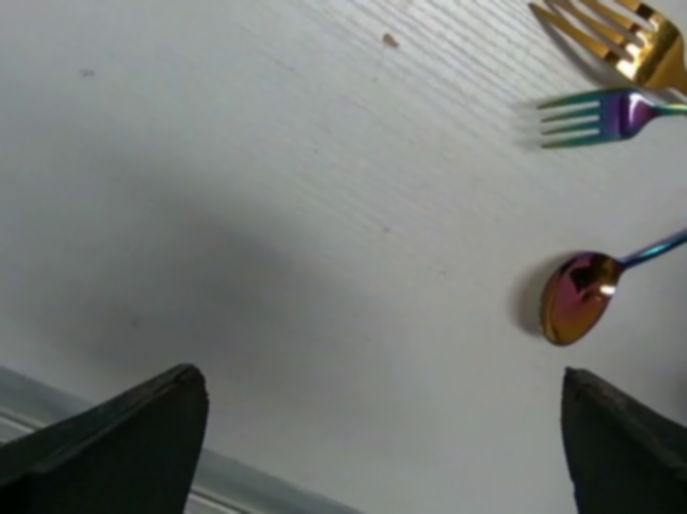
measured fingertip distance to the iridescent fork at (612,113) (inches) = 7.8
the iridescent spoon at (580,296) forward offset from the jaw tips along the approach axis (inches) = 4.4
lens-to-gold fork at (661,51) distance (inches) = 10.4
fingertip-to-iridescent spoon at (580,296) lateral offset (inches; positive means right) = +3.4
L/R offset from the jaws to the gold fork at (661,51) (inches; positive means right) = +4.4
